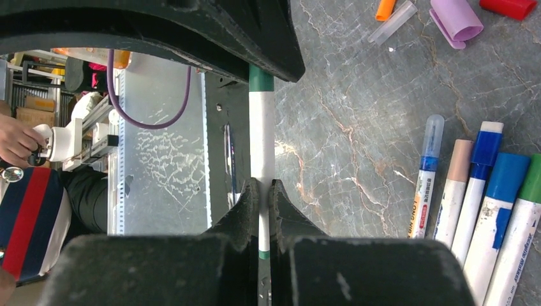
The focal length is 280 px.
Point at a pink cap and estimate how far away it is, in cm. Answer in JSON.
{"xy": [459, 166], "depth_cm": 19.8}
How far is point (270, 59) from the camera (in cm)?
11.8
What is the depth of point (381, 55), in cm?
25.2
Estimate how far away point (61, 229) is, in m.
0.84
